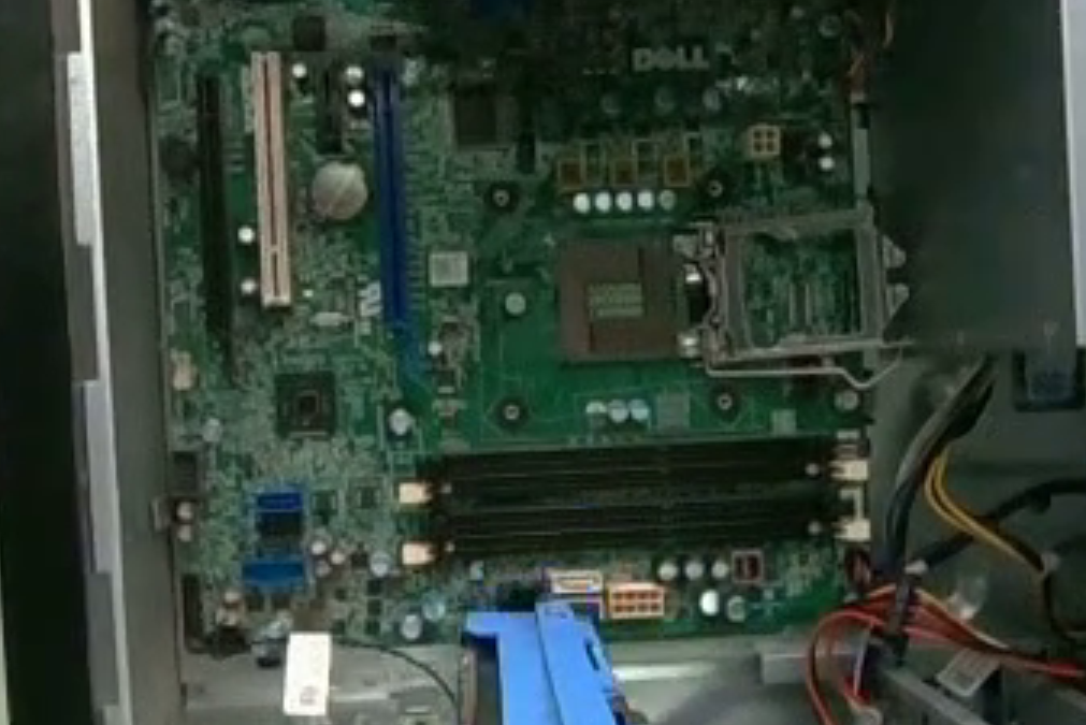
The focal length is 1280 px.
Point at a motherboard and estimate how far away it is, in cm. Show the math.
Pixel: (530, 298)
Opposite edges: (169, 306), (888, 294)
Size in the image = √((888 - 169)² + (306 - 294)²) = 719 px
True size ≈ 24.5 cm
Distance from the camera = focal length · true size / size in the image = 1280 · 24.5 / 719 = 43.6 cm
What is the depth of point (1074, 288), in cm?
30.8
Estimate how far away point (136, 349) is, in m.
0.417
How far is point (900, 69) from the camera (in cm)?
41.8
